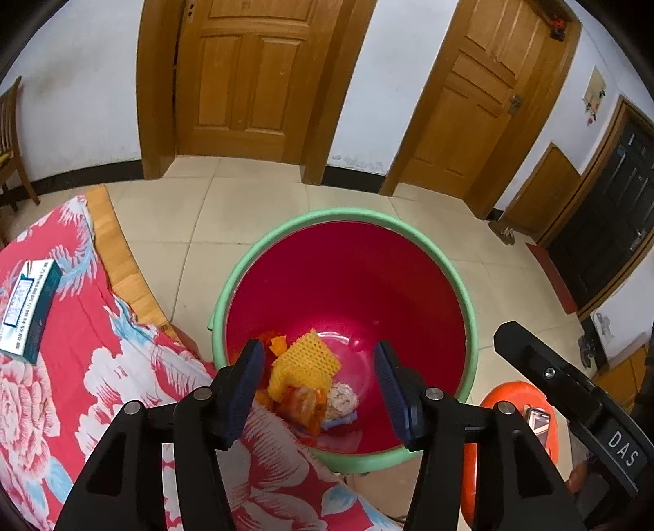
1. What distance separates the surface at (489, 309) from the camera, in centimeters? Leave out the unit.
106.4
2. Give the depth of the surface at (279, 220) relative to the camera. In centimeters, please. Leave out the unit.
106.3
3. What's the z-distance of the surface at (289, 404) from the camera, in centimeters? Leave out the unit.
30.6
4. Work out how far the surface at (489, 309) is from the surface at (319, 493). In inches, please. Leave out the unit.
50.5
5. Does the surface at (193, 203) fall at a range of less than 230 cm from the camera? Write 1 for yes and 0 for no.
1
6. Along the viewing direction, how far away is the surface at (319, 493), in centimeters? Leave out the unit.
10.3
